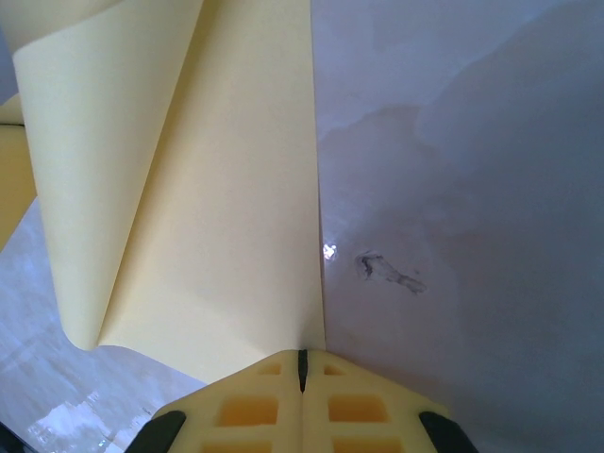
Is it the point at (576, 16) or the paper @ (237, 189) that's farther from the camera?
Answer:
The paper @ (237, 189) is farther.
From this vantage point, how far off is the small dark scuff @ (387, 269)? No need to be exact.
Answer:
7 centimetres or so.
The point at (152, 177) farther than the point at (407, 253) by? No need to be exact.
Answer:
3 centimetres behind.
Looking at this photo, what's the depth of the point at (260, 155)? No need to be exact.
Answer:
About 8 centimetres.
quick q: the point at (385, 328) under 10 centimetres from the cam?
Answer:
yes
In this picture, how far from the camera is the point at (315, 251)? No need to be exact.
Answer:
Depth: 8 centimetres.
distance from camera to the point at (206, 223)? No need to be exact.
Answer:
It's 9 centimetres away.
If you stretched a string from the point at (407, 253) straight to the point at (152, 177), how long would it be? No need to be exact.
Answer:
Approximately 7 centimetres.
